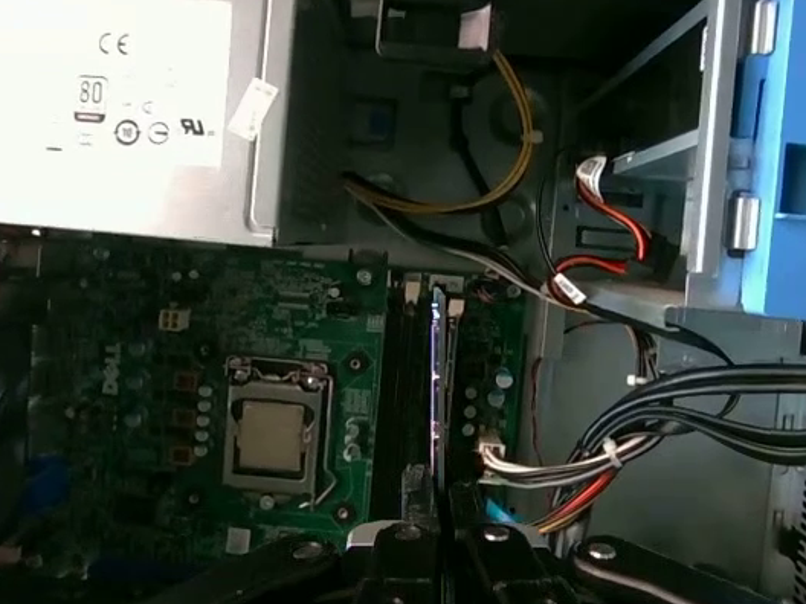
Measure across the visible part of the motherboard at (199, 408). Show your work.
Physical span ~ 16.8 cm
Edge pixels: (43, 396), (375, 423)
Span in the image = sqrt((375 - 43)**2 + (423 - 396)**2) = 333 px
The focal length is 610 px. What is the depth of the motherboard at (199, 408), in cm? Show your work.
Depth = focal length * physical span / span in the image = 610 * 16.8 / 333 = 30.8 cm
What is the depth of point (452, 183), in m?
0.31
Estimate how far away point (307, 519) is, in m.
0.30
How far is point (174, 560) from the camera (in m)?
0.30
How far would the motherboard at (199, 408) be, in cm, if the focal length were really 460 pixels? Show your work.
Depth = focal length * physical span / span in the image = 460 * 16.8 / 333 = 23.2 cm
